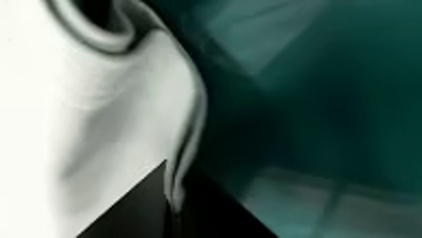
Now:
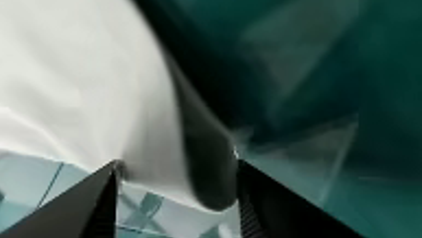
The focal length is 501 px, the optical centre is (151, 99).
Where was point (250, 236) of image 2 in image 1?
on the gripper
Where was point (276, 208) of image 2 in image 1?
on the gripper
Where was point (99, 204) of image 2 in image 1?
on the gripper
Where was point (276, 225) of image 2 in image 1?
on the gripper
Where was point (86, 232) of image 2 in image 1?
on the gripper
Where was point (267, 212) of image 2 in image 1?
on the gripper
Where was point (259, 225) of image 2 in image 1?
on the gripper
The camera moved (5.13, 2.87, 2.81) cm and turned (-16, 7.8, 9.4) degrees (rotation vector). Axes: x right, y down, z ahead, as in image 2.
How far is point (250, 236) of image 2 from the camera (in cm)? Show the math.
In image 1: it moves with the camera, so can't triangulate
Depth by eye: about 14.6 cm
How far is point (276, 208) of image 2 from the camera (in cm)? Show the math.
In image 1: it moves with the camera, so can't triangulate
Depth by eye: about 12.5 cm
